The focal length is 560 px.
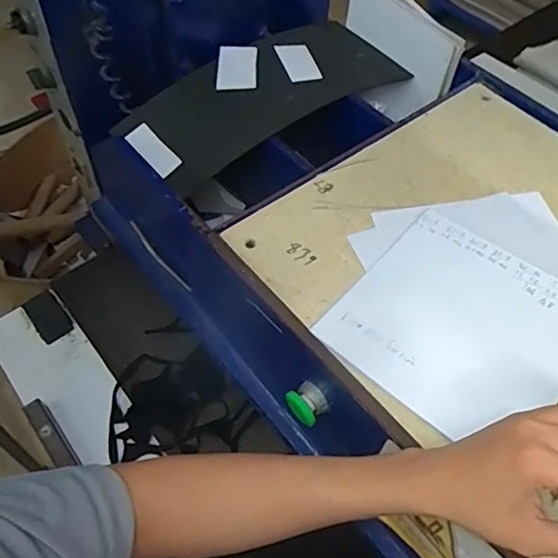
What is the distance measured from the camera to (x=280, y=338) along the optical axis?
22.50 inches

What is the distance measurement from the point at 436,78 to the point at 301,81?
7.80 inches

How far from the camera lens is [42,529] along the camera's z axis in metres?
0.369

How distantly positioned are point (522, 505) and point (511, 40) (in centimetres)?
140.6

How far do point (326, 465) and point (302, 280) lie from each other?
182 millimetres

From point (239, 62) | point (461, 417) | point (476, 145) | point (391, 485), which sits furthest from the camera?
point (239, 62)

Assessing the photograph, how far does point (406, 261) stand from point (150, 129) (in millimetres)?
363

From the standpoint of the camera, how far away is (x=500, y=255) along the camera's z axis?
553 mm

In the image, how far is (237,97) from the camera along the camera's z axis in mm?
734

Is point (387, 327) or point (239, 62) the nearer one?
point (387, 327)

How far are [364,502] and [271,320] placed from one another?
189 mm

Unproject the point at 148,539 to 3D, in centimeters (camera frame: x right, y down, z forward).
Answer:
(-9.8, 19.7, 42.2)

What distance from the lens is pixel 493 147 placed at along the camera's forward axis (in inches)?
26.16

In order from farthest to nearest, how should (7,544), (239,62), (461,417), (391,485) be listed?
(239,62) → (461,417) → (391,485) → (7,544)

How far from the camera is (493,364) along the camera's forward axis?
1.594ft

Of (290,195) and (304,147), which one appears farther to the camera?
(304,147)

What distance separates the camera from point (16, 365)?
0.836 metres

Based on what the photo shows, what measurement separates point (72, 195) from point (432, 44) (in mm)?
1256

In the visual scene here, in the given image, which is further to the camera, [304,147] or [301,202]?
[304,147]

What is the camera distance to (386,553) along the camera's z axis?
23.18 inches

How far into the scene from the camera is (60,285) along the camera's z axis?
0.985 meters

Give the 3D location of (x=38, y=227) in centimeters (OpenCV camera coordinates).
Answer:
(-60.1, -12.8, 139.8)

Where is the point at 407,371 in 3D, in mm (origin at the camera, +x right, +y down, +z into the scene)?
(113, 82, 491)
